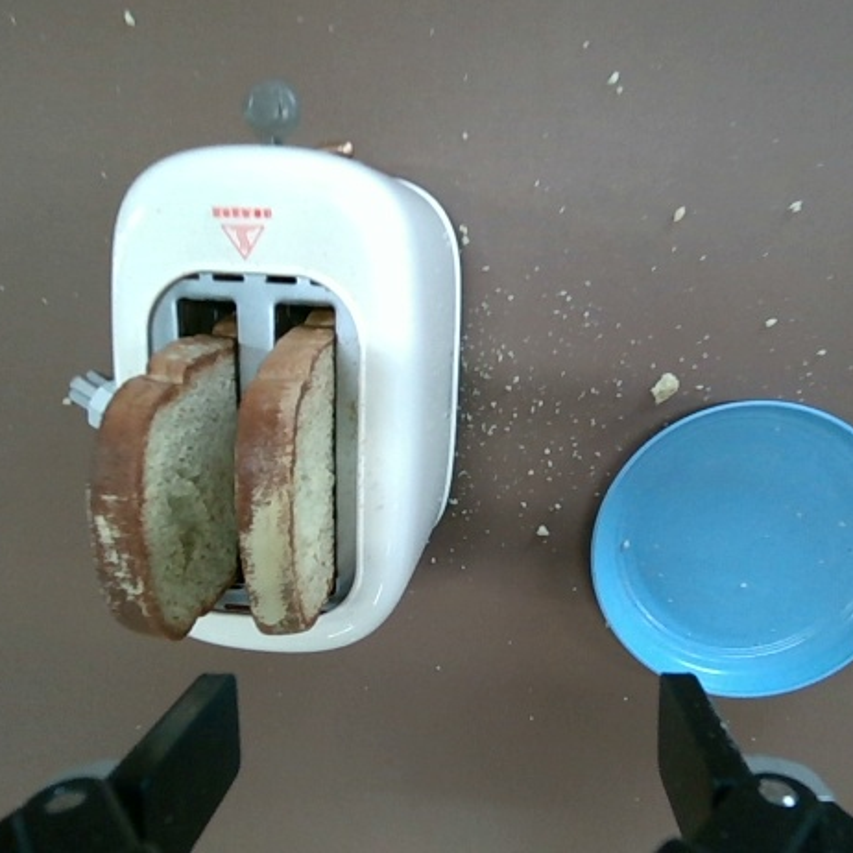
- To tow the blue plate at x=754, y=540 further from the centre of the photo, which side of it should the rope be tied to, right or left?
- Right
- If the gripper is at the image centre, which way, left or right, must it move in the image to reach the blue plate at x=754, y=540?
- Right
